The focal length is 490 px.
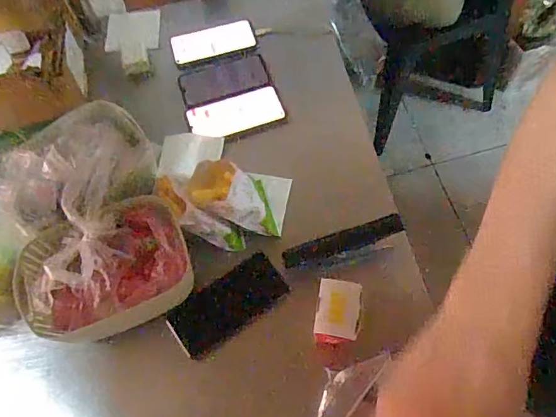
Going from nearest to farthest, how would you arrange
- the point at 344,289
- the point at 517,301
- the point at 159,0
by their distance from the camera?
the point at 517,301, the point at 344,289, the point at 159,0

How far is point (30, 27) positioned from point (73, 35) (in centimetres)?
6.9

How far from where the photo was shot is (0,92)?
69.0 cm

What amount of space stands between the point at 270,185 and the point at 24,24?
1.672 ft

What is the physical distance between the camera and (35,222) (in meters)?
0.647

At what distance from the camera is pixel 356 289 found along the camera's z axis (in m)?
0.583

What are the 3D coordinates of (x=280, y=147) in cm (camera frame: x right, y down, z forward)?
(0.4, -10.0, 80.3)

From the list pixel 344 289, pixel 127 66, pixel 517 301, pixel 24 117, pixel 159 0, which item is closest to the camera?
pixel 517 301

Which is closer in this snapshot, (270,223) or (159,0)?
(270,223)

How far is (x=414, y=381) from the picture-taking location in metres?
0.369

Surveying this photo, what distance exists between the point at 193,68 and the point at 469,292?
624 mm

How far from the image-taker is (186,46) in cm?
83.3

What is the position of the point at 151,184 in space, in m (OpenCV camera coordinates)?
(-0.170, -0.033, 0.659)

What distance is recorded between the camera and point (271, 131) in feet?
2.580

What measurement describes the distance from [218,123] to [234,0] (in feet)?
1.249

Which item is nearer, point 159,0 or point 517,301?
point 517,301

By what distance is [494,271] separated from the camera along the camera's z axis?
1.248 ft

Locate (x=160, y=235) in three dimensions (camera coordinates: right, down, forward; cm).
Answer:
(-15.0, 3.5, 62.8)

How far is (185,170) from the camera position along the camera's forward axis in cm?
76.4

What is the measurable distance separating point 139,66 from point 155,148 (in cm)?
17.6

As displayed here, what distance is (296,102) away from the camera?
0.786 meters

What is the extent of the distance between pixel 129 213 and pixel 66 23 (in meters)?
0.413

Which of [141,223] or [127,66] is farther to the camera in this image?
[127,66]
